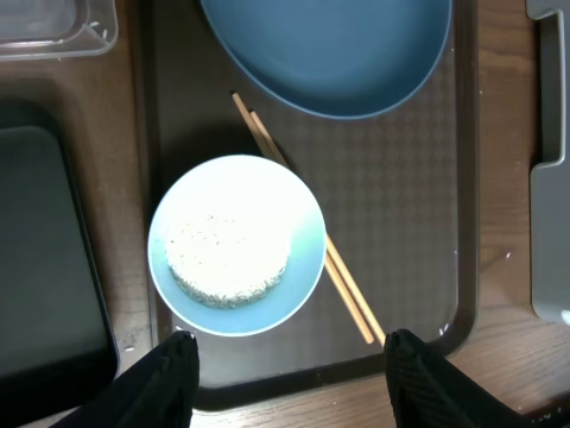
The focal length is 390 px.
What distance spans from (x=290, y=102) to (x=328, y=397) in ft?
0.824

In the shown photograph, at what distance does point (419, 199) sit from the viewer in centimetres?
35.8

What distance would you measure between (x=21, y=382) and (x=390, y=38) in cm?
37.7

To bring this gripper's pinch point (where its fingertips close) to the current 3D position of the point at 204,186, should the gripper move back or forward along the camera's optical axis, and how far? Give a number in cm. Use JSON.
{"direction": "forward", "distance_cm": 17.2}

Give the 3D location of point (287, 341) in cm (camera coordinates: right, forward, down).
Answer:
(0.2, 32.0, 10.6)

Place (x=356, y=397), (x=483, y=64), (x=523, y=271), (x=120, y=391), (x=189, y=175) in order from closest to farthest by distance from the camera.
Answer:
(x=120, y=391) → (x=189, y=175) → (x=356, y=397) → (x=483, y=64) → (x=523, y=271)

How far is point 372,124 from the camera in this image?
337mm

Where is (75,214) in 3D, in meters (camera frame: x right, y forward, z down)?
(-0.142, 0.261, 0.000)

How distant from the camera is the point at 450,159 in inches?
14.46

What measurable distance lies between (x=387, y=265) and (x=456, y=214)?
0.090 meters

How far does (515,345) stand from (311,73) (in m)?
0.359

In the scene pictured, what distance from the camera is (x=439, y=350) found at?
0.367 m

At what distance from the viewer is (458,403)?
0.061 metres

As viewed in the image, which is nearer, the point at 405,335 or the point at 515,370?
the point at 405,335

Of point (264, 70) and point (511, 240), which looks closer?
point (264, 70)

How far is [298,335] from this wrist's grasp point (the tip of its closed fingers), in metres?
0.238

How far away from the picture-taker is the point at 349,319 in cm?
33.8

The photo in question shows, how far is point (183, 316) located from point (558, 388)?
45.0 centimetres

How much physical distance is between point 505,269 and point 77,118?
1.367 ft

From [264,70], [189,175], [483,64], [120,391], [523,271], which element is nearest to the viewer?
[120,391]

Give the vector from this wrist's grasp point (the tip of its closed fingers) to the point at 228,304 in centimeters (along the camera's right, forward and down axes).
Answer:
(-4.1, 18.9, 3.3)

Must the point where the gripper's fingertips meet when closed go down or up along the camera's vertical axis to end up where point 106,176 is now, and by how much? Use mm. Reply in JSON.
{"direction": "up", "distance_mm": 60}

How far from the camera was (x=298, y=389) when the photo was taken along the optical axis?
31.8 centimetres

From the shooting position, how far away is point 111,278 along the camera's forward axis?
27.2 cm

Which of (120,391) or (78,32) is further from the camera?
(78,32)

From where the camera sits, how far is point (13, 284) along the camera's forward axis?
0.823 feet

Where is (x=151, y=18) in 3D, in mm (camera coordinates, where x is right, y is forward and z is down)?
(-94, 272, -138)
